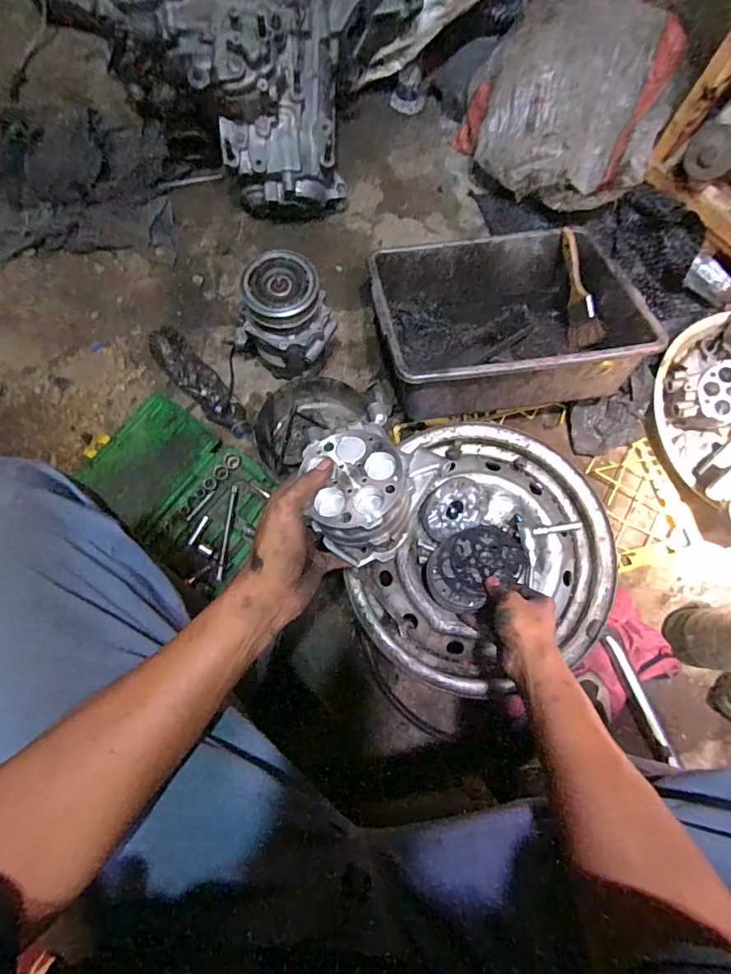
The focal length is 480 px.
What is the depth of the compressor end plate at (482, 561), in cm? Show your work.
Opposite edges: (429, 593), (520, 542)
Real size: about 13.2 cm
Apparent size = sqrt((520 - 429)^2 + (593 - 542)^2) = 104 px
Depth = focal length * real size / apparent size = 480 * 13.2 / 104 = 60.9 cm
